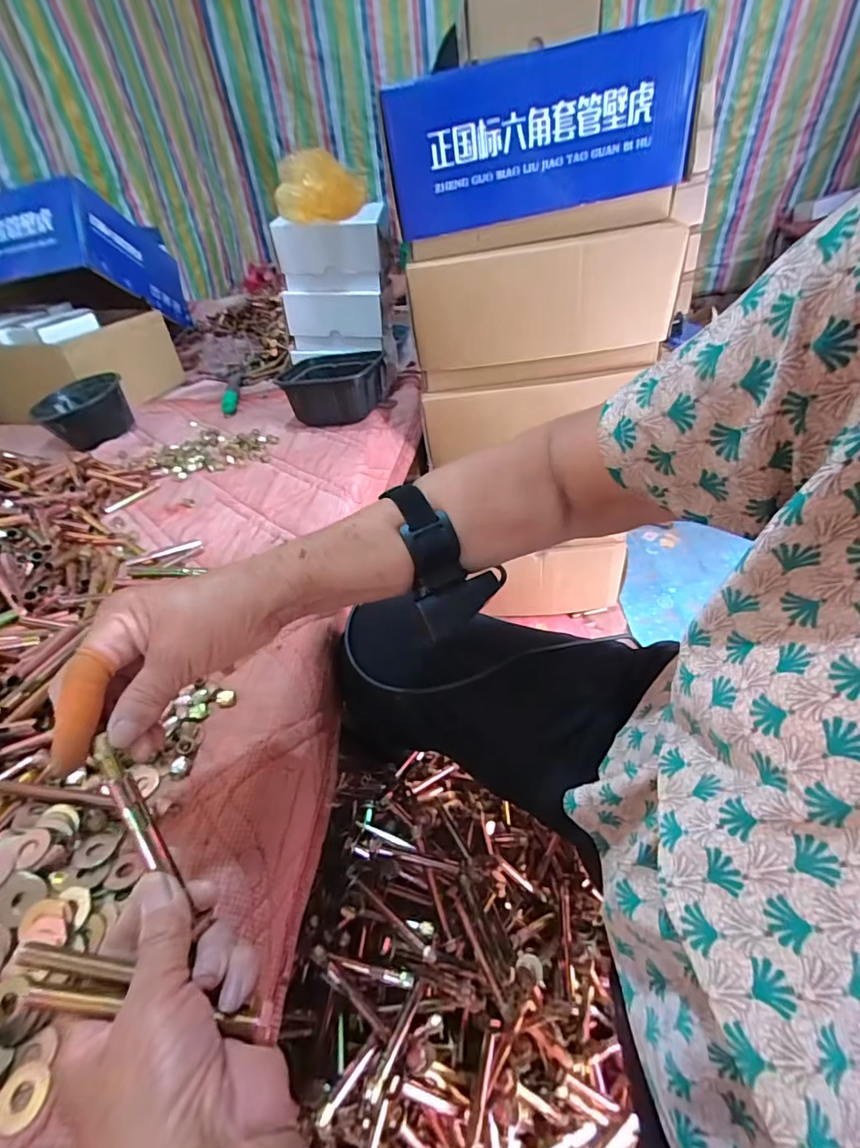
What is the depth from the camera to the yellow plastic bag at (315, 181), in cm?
76.3
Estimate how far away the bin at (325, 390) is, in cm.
84.5
